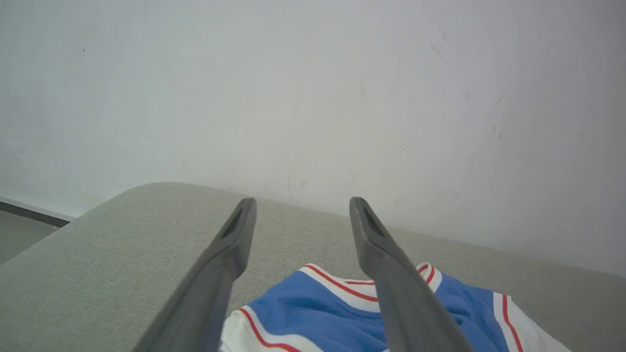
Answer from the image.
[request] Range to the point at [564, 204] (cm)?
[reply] Estimated at 52.8 centimeters.
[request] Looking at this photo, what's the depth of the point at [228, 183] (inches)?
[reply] It's 24.7 inches away.
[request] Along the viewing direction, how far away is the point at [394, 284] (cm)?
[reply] It's about 6.5 centimeters away.
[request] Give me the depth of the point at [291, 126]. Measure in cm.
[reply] About 54.7 centimeters from the camera.
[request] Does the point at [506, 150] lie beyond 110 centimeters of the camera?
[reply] no
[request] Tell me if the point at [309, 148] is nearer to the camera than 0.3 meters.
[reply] no
